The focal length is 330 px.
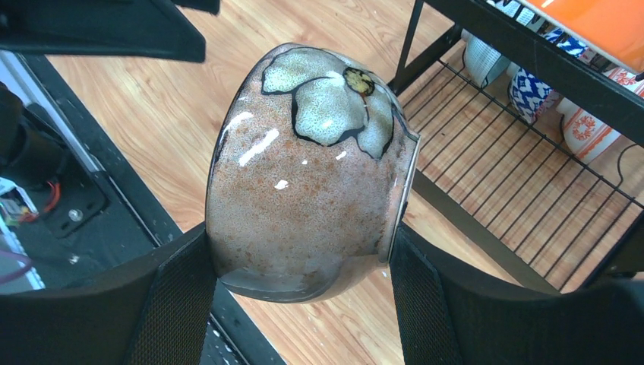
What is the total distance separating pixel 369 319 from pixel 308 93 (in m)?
0.29

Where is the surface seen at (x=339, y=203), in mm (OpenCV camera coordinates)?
(7, 8, 115)

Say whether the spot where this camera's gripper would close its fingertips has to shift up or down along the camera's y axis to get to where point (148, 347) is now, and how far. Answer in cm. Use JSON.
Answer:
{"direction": "down", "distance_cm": 2.2}

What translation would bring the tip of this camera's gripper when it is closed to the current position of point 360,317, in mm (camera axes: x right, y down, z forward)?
(49, 124, 194)

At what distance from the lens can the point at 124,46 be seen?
5.65 inches

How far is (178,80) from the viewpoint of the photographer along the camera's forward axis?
1.490 feet

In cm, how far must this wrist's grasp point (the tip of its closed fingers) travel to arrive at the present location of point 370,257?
3.5

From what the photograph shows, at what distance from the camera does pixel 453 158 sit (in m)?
0.39

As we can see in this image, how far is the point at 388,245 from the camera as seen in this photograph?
12.9 cm

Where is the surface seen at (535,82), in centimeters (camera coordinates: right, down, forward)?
(21.6, -9.8, 32.4)

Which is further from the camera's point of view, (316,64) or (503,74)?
(503,74)

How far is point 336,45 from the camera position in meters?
0.46

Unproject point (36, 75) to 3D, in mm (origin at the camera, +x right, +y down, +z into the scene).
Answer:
(-411, -153, 471)

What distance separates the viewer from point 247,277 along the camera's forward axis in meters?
0.12

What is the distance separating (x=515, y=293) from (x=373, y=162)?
6.6cm

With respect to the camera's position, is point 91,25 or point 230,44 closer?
point 91,25

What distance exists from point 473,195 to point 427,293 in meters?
0.32

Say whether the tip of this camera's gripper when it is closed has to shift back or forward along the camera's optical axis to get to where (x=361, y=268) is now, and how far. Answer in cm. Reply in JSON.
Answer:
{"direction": "back", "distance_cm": 2.0}

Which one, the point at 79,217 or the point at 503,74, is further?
the point at 503,74

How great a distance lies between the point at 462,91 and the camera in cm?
42.2

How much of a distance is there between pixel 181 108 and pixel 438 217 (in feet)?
1.17

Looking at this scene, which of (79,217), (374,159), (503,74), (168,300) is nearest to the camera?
(168,300)

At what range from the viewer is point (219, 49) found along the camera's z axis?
467mm

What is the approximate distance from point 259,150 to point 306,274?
4.9 cm

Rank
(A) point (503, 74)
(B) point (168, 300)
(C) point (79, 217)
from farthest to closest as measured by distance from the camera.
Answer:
(A) point (503, 74) → (C) point (79, 217) → (B) point (168, 300)

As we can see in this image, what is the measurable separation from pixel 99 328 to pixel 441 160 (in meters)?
0.39

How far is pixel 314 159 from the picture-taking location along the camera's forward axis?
0.368 ft
